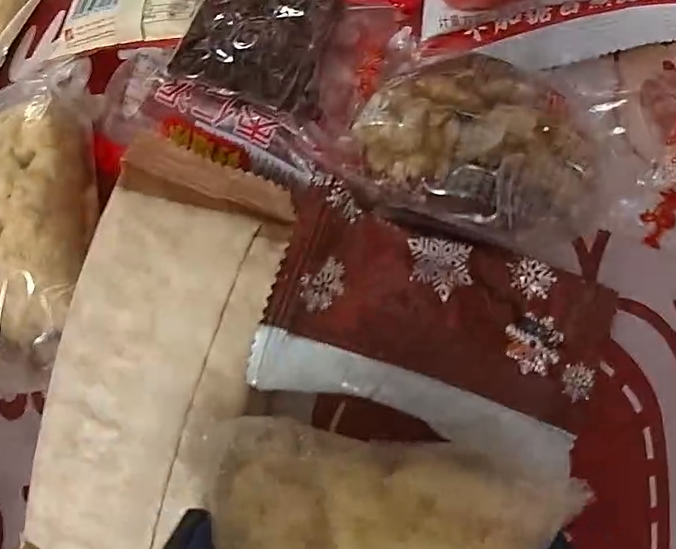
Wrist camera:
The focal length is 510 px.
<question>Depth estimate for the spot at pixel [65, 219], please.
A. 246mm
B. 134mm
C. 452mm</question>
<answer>B</answer>
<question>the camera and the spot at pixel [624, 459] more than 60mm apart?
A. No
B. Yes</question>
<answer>B</answer>
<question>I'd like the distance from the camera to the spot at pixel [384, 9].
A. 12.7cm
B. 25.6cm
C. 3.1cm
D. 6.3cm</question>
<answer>A</answer>
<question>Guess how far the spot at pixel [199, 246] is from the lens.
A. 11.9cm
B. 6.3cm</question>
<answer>A</answer>
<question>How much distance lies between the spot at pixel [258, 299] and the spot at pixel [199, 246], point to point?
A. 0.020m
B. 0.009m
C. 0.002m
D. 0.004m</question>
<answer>A</answer>
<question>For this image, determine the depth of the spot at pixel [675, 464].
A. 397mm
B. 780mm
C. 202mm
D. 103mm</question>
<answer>D</answer>
